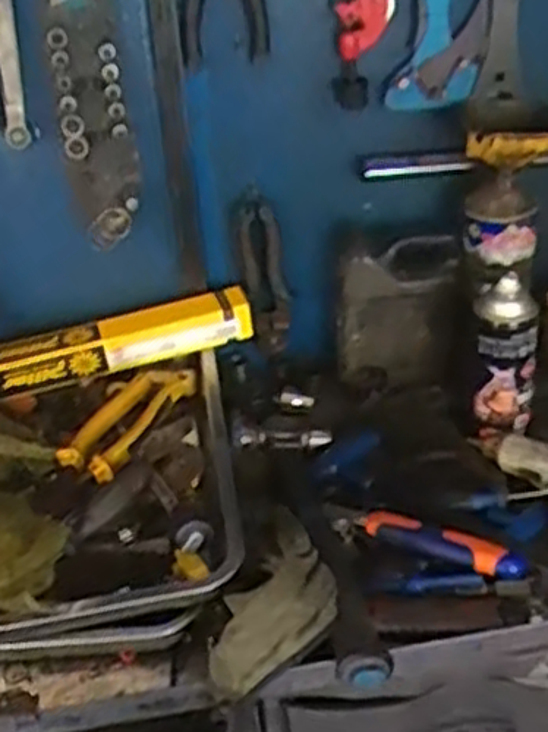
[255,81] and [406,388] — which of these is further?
[406,388]

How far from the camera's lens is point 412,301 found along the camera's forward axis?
1012 millimetres

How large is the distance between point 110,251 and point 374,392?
317 mm

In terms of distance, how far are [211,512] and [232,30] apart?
444 millimetres

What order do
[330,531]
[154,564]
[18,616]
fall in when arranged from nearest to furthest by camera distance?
[18,616] < [154,564] < [330,531]

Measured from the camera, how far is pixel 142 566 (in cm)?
79.5

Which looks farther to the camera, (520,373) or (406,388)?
(406,388)

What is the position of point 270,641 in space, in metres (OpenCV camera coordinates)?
(-0.002, 0.206, 0.724)

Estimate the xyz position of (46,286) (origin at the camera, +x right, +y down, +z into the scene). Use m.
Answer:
(-0.230, -0.080, 0.966)

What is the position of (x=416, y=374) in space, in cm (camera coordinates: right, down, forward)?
(16.0, 1.0, 106.2)

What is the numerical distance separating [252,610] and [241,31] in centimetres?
52.3

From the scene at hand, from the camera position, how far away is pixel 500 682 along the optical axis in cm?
79.5

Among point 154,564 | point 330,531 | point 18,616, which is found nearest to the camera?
point 18,616

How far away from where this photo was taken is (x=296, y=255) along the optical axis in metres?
1.009

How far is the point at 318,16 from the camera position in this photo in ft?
2.901

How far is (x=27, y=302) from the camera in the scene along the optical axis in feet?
3.153

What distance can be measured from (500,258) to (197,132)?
33.4 centimetres

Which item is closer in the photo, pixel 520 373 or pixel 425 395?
pixel 520 373

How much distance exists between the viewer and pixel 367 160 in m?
0.964

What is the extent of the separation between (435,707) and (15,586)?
0.359 metres

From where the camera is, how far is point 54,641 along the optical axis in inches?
29.77

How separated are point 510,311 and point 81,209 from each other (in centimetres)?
43.2

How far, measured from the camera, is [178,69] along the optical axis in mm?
887
